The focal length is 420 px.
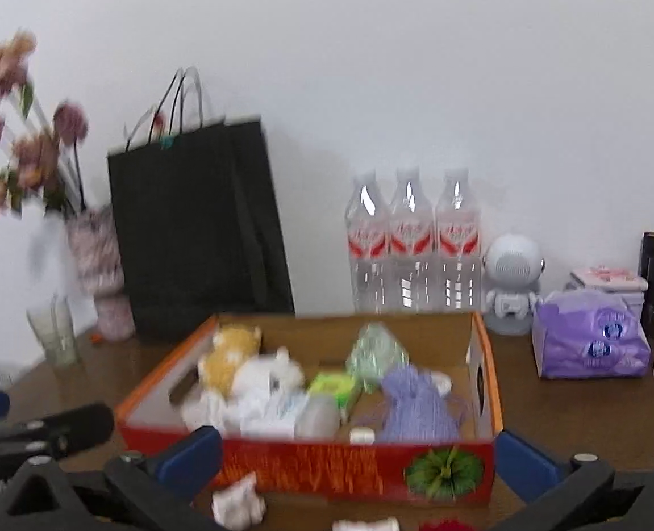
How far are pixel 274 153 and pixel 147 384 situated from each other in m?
0.397

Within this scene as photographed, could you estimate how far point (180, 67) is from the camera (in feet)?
2.095

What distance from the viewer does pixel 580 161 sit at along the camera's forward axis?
51.1 centimetres

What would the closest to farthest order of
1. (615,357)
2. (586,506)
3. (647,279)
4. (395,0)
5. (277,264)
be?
(586,506) → (615,357) → (647,279) → (395,0) → (277,264)

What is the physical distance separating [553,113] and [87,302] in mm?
974

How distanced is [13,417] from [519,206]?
0.812m

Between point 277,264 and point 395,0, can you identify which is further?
point 277,264

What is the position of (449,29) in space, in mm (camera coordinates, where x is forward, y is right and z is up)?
(512, 162, 340)

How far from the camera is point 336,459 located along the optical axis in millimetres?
281

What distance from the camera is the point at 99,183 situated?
0.755 m

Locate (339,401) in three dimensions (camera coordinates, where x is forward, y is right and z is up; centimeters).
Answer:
(40.8, 1.2, -13.5)

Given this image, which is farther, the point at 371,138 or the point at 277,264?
the point at 277,264

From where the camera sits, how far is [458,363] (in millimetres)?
472

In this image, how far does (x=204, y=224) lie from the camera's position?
0.577 m

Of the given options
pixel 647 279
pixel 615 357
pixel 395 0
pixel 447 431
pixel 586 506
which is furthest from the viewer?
pixel 395 0

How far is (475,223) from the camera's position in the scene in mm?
535

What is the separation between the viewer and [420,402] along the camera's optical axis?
33.6cm

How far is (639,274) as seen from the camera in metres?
0.519

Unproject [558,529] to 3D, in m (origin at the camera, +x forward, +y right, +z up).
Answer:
(0.054, 0.040, -0.044)

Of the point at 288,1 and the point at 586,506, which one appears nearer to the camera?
the point at 586,506

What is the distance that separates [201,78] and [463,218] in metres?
0.473

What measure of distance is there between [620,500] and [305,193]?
611 millimetres

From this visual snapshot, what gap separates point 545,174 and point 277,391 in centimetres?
45.9
